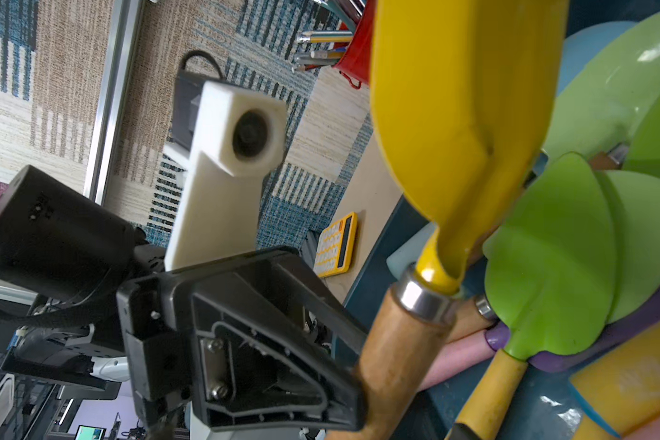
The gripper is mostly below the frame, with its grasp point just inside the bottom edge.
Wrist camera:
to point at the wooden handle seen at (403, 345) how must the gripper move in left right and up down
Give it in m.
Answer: 0.029 m right and 0.019 m up, roughly.
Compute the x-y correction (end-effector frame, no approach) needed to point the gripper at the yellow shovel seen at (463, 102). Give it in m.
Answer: The offset is 0.032 m right and 0.085 m up.
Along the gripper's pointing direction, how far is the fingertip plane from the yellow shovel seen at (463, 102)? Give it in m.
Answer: About 0.012 m, forward only.
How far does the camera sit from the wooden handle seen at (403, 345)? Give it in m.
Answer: Depth: 0.102 m.
